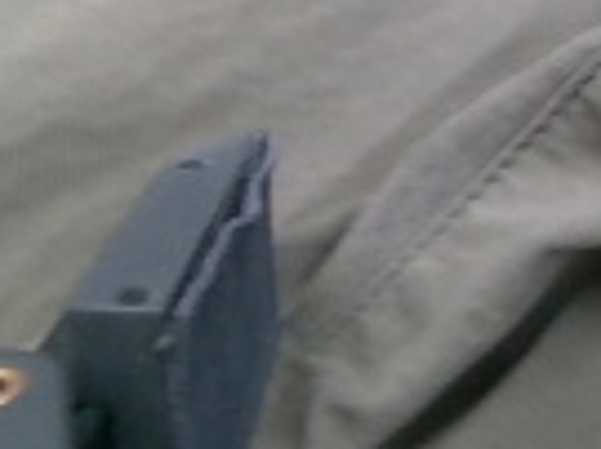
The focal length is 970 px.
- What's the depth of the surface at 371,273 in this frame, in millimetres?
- Roughly 98 mm
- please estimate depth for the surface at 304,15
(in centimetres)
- Roughly 13.2 cm
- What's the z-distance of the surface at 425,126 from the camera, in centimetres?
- Roughly 12.2 cm
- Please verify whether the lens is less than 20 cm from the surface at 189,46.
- Yes
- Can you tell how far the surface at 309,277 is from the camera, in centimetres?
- Roughly 10.0 cm
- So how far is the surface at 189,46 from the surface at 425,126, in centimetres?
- Roughly 3.4 cm
